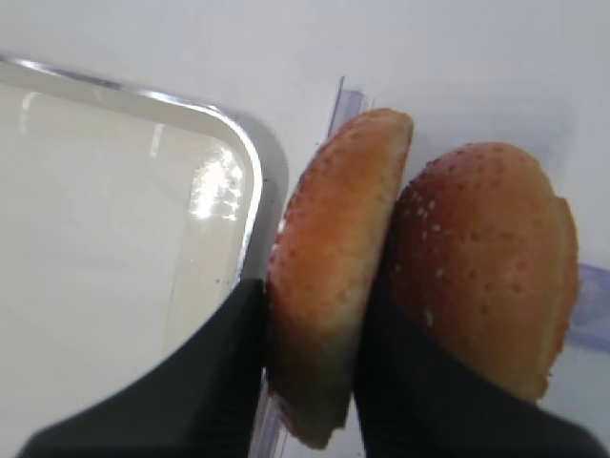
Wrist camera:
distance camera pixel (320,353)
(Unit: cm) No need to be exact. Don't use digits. ten centimetres
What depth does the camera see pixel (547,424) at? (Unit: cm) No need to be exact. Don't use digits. six centimetres
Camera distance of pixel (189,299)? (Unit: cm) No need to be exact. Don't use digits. twenty-one centimetres
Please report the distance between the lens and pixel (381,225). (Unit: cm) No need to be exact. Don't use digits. ten centimetres
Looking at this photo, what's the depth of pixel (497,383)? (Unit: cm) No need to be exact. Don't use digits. eleven centimetres
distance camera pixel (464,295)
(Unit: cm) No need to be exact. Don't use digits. eleven centimetres
